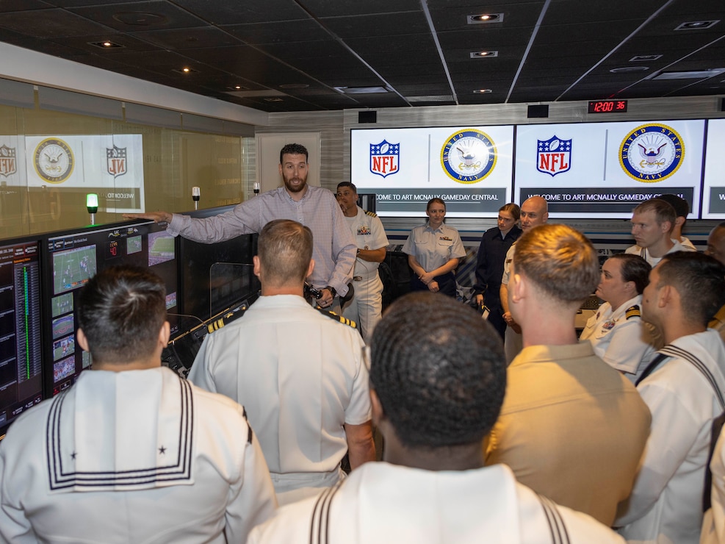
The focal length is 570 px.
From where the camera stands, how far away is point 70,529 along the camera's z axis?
3.72 ft

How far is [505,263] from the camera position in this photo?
4.30 metres

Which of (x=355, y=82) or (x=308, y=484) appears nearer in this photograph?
(x=308, y=484)

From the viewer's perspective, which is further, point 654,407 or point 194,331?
point 194,331

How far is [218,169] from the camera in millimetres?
8155

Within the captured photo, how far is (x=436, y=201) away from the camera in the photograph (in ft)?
19.7

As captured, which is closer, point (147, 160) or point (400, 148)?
point (147, 160)

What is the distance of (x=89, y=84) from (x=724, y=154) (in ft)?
23.7

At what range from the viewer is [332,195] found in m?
3.46

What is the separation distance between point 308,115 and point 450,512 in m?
8.19

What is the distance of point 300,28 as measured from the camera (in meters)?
3.65

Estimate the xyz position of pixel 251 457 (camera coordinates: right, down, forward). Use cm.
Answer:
(-24, 40, 123)

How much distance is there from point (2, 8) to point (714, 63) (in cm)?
543

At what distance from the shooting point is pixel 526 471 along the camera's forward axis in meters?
1.21

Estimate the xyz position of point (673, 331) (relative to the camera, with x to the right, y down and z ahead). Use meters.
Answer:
(0.94, 0.18, 1.73)

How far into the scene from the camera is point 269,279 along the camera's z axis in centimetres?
187

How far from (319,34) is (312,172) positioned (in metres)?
4.64

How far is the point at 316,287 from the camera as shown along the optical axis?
10.9 feet

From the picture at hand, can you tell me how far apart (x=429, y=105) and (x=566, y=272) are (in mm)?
6737

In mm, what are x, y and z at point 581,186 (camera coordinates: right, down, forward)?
(2875, -1124, 7511)

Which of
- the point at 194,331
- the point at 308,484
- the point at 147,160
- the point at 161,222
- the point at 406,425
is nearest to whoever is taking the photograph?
the point at 406,425

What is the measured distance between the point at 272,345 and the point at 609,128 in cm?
698

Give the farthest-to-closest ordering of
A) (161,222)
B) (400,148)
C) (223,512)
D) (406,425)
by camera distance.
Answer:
(400,148)
(161,222)
(223,512)
(406,425)
